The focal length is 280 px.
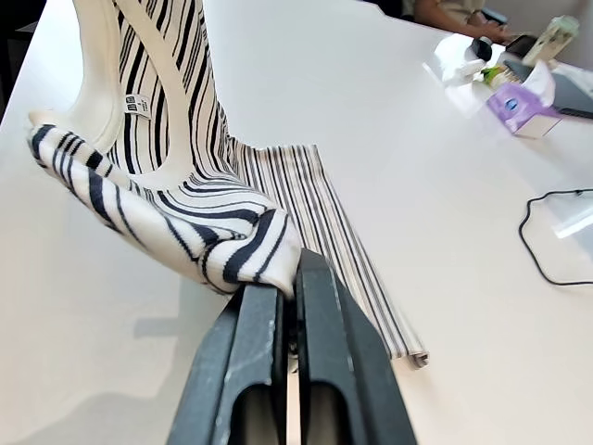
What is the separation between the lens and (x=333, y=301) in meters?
0.066

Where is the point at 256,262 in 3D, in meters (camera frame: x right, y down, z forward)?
(-0.010, 0.006, 0.072)

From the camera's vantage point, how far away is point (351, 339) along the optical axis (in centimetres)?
6.0

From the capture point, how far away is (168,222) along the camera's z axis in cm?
7.1

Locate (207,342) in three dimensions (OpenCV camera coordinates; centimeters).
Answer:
(-1.9, 2.2, 6.0)

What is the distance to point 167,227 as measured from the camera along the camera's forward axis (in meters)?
0.073

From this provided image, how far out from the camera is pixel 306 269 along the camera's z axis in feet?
0.239

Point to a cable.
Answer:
(521,228)

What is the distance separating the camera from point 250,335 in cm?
6.0

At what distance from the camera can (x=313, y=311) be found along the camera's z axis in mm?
64

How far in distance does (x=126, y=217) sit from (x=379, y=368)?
0.068 metres

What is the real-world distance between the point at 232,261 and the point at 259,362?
2.5 cm

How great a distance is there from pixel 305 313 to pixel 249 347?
14mm

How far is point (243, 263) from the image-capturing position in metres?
0.071

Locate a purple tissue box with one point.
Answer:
(520, 103)
